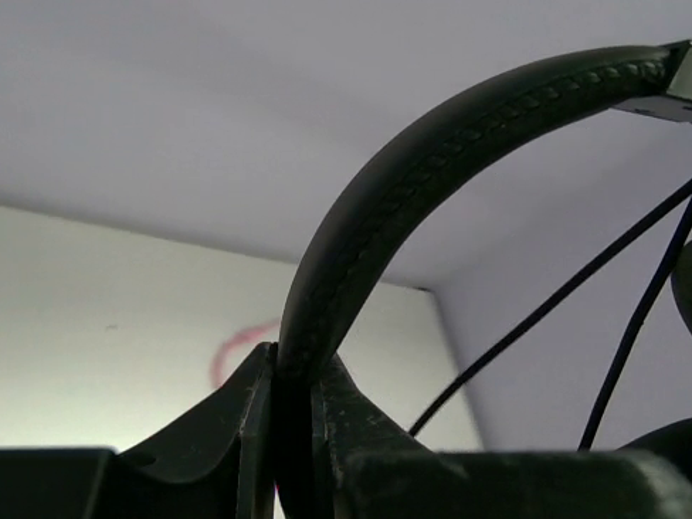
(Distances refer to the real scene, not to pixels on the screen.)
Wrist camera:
Find the distance between point (508, 145) and point (221, 176).
=> ~55.9 cm
In terms of distance from the camera, does point (204, 336) exceed point (419, 353)?
=> No
how far is it point (190, 207) to point (419, 353)
=> ~44.9 cm
Point (502, 47) and point (515, 159): distance?
=> ~20.6 cm
Where along the depth axis is point (221, 176), counting from the camera?
=> ~63.3 cm
So is point (502, 47) further from the camera than 30 cm, would you say?
=> Yes
